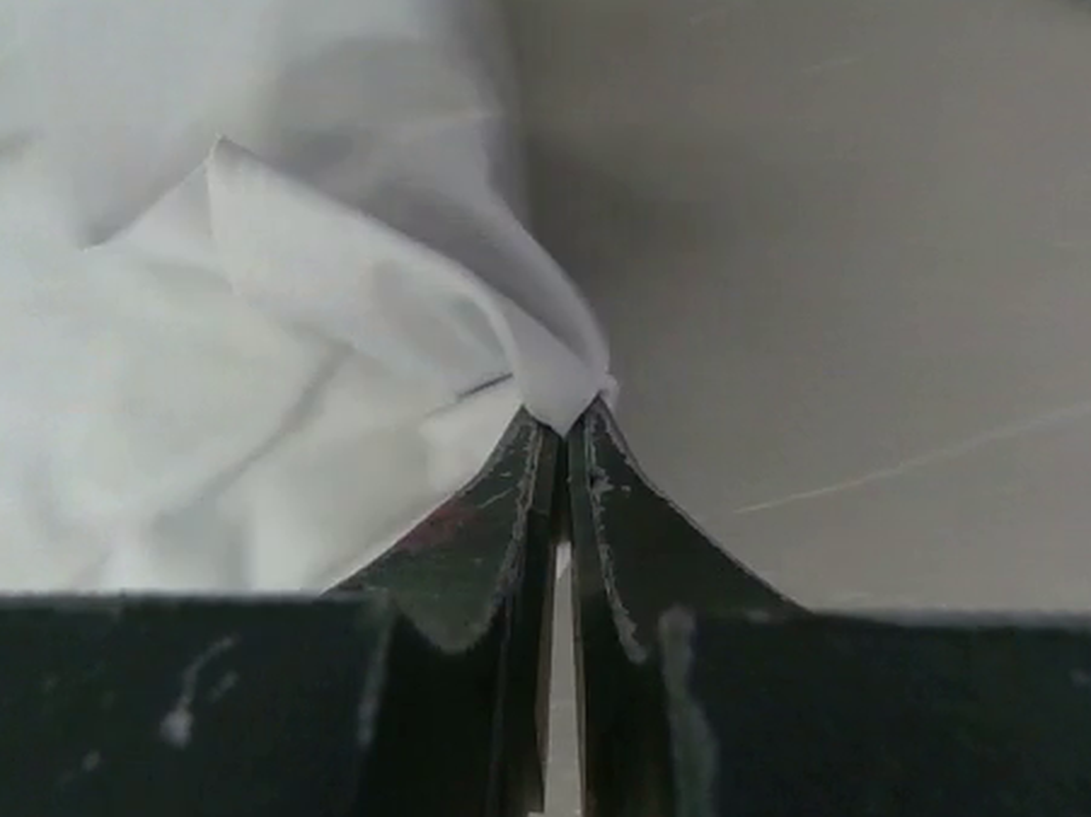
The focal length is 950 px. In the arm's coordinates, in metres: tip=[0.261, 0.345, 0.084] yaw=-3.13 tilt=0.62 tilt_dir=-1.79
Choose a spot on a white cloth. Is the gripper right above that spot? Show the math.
White cloth: at (194, 300)
Where the gripper would land: (521, 295)
Error right in the picture ≈ -0.069 m
Error up in the picture ≈ 0.003 m
Picture right, in the arm's axes = (cos(yaw), sin(yaw)) = (cos(-3.13), sin(-3.13)) = (-1.000, -0.012)
Picture up, in the arm's axes = (-sin(yaw), cos(yaw)) = (0.012, -1.000)
Move = error right * picture right + error up * picture up = -0.069 * (-1.000, -0.012) + 0.003 * (0.012, -1.000) = (0.069, -0.002) m
New position = tip + move = (0.261, 0.345) + (0.069, -0.002) = (0.330, 0.343) m
Length of the move = sqrt(0.069^2 + (-0.002)^2) = 0.069 m
Lined up (within 0.02 m)? 0.069 >= 0.02, so no
